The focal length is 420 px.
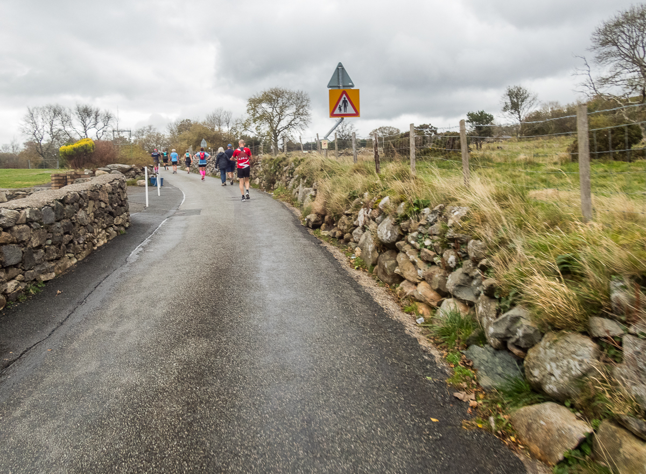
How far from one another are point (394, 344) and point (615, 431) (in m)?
2.46

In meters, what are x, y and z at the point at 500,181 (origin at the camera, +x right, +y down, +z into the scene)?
(2.65, -0.83, 6.20)

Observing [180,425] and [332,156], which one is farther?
[332,156]

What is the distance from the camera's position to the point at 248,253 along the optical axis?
29.5 ft

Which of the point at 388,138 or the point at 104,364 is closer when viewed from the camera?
the point at 104,364

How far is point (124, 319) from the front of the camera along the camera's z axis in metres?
5.82

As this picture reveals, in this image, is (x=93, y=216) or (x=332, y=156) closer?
(x=93, y=216)

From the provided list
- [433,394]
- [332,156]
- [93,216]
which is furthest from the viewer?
[332,156]

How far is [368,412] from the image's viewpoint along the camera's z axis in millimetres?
3768

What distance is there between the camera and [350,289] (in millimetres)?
6852

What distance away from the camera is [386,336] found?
520 cm

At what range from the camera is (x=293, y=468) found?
123 inches

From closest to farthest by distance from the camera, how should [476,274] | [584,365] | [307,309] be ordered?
[584,365] < [476,274] < [307,309]

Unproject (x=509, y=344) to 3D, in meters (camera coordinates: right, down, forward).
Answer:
(1.77, 1.02, 3.95)

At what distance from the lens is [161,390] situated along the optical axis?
414 cm

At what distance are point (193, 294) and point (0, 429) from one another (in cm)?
316

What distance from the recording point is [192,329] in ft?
17.8

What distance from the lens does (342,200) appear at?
10398 mm

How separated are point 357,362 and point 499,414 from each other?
59.9 inches

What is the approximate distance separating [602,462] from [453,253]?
9.77ft

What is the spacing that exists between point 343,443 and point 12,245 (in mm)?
6095

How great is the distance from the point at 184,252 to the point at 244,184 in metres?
8.42

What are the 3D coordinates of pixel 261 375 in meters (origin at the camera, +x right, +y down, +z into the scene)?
(-0.65, 1.45, 4.37)
